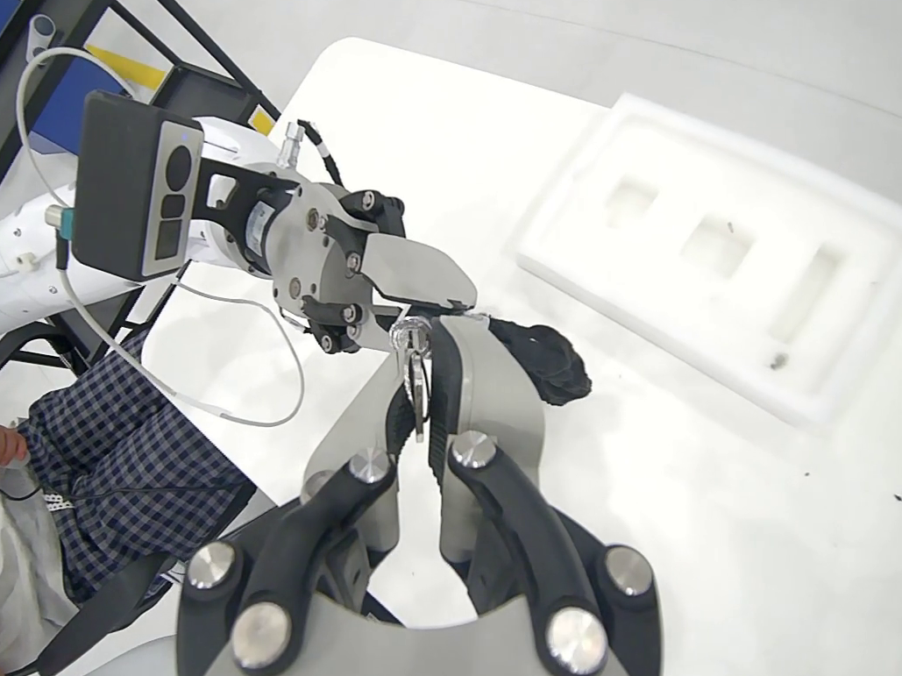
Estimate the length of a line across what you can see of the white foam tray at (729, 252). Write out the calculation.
Real size ≈ 21.2 cm
Edges: (663, 348), (777, 150)
Apparent size = √((777 - 663)² + (348 - 150)²) = 228 px
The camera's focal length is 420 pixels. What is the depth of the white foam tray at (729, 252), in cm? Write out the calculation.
Depth = focal length × real size / apparent size = 420 × 21.2 / 228 = 39.1 cm
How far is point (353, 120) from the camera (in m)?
0.58
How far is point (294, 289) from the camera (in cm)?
23.8
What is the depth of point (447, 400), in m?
0.11
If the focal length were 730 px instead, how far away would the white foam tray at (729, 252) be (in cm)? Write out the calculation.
Depth = focal length × real size / apparent size = 730 × 21.2 / 228 = 67.9 cm
